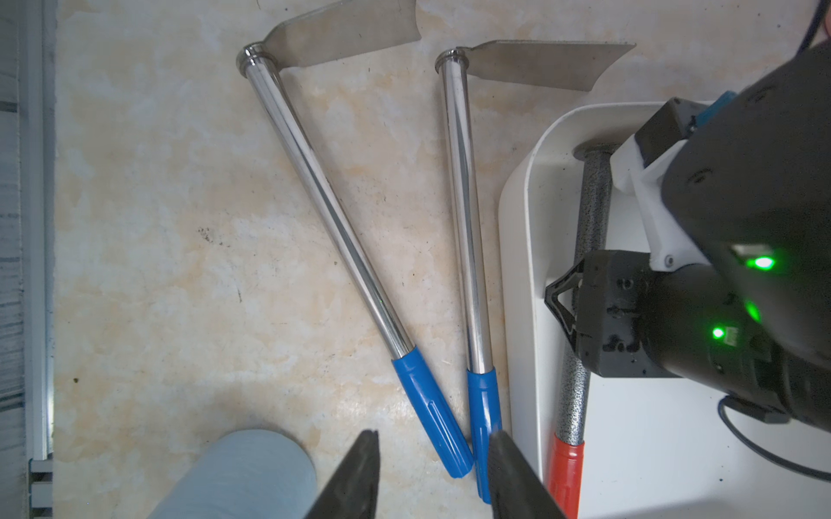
1. If a grasp were aimed at the exact centre of this view, on which side of the speckled rough-coated shaft would the gripper close, right or left?
left
2. Measuring in pixels up from the bottom edge of the photo, is the blade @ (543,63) at a lesser height than the speckled rough-coated shaft?
no
